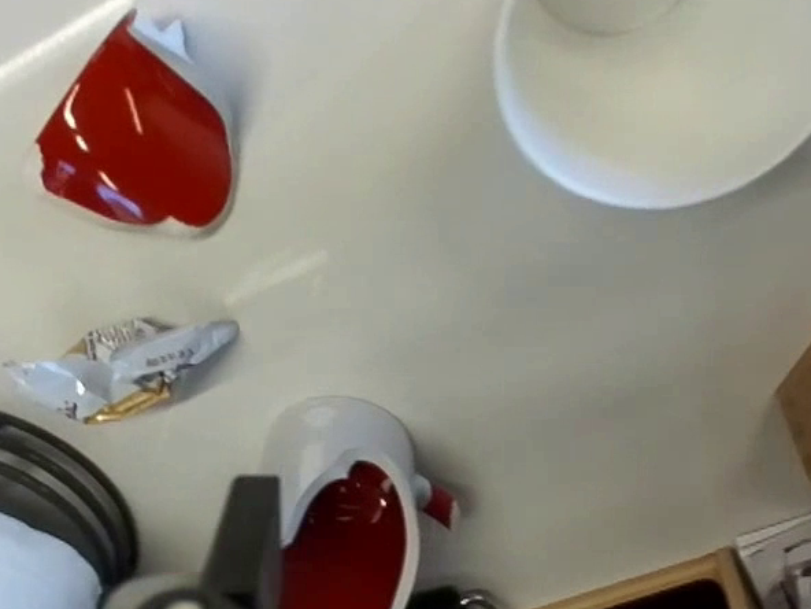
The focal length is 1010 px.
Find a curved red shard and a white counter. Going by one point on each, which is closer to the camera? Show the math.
Curved red shard: at (139, 139), depth ~ 37.0 cm
White counter: at (555, 313), depth ~ 43.2 cm
Comparison: 37.0 < 43.2
Closer: curved red shard
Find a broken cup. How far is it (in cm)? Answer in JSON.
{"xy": [339, 443], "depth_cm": 43.7}
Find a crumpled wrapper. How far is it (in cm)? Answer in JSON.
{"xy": [126, 366], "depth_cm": 41.3}
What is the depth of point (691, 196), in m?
0.317
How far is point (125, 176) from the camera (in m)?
0.379
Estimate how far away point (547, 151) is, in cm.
34.3
